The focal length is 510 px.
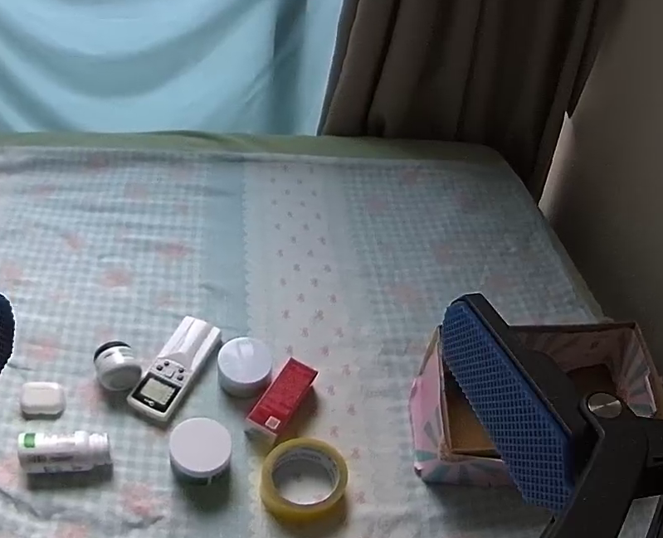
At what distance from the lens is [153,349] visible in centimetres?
66.1

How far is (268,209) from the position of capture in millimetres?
886

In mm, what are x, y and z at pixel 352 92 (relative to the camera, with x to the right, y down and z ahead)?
(50, -372, 1048)

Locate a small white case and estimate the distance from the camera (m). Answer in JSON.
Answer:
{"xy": [41, 399], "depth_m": 0.559}

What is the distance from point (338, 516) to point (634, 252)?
30.17 inches

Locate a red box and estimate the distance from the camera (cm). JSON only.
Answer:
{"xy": [282, 395], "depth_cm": 61.2}

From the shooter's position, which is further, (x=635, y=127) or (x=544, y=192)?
(x=544, y=192)

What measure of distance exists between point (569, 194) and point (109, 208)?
100.7cm

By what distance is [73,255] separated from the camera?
0.740 meters

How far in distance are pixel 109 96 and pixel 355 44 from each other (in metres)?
0.630

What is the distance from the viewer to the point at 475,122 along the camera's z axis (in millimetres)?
1156

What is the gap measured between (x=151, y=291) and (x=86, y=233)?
0.170 m

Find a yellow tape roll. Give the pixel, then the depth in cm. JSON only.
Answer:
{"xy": [303, 478], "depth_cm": 58.0}

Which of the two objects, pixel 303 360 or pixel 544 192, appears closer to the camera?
pixel 303 360

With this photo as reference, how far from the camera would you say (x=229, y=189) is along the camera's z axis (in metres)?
0.904

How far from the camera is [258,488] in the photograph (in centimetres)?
56.0

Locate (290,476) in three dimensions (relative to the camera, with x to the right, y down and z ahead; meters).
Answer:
(-0.038, 0.250, 0.579)

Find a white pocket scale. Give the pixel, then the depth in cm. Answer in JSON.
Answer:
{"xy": [174, 369], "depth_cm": 63.0}

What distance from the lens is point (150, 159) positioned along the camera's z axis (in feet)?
3.023

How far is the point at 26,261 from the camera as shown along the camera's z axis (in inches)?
28.00

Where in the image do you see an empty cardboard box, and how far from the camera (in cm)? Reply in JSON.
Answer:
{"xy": [612, 373], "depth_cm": 68.7}

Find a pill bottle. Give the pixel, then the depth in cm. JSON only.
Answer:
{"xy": [65, 452], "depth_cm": 49.4}

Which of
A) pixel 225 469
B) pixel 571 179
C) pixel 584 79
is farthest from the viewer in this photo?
pixel 571 179
